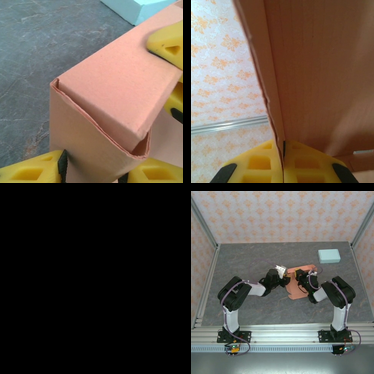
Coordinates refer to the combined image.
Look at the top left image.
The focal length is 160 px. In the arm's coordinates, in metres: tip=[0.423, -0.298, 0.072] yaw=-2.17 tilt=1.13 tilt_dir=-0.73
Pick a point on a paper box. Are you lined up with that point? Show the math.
Paper box: at (116, 85)
Spot straight below the gripper: (91, 157)
Offset right in the picture ≈ -0.002 m
Offset up in the picture ≈ 0.013 m
Picture right, in the arm's axes = (cos(yaw), sin(yaw)) = (cos(-2.17), sin(-2.17)) = (-0.564, -0.826)
Picture up, in the arm's axes = (-sin(yaw), cos(yaw)) = (0.826, -0.564)
Move = offset right · picture right + offset up · picture up = -0.002 · (-0.564, -0.826) + 0.013 · (0.826, -0.564) = (0.012, -0.006) m
Target = tip + move = (0.423, -0.298) + (0.012, -0.006) = (0.435, -0.304) m
Distance to move = √(0.012² + (-0.006)²) = 0.013 m
Lined up (within 0.02 m)? 0.013 < 0.02, so yes
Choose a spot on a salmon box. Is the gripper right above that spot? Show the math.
Salmon box: at (124, 69)
Spot straight below the gripper: (91, 157)
Offset right in the picture ≈ 0.002 m
Offset up in the picture ≈ 0.023 m
Picture right, in the arm's axes = (cos(yaw), sin(yaw)) = (cos(-2.17), sin(-2.17)) = (-0.564, -0.826)
Picture up, in the arm's axes = (-sin(yaw), cos(yaw)) = (0.826, -0.564)
Move = offset right · picture right + offset up · picture up = 0.002 · (-0.564, -0.826) + 0.023 · (0.826, -0.564) = (0.018, -0.015) m
Target = tip + move = (0.423, -0.298) + (0.018, -0.015) = (0.441, -0.313) m
Distance to move = √(0.018² + (-0.015)²) = 0.023 m
Lined up (within 0.02 m)? 0.023 ≥ 0.02, so no
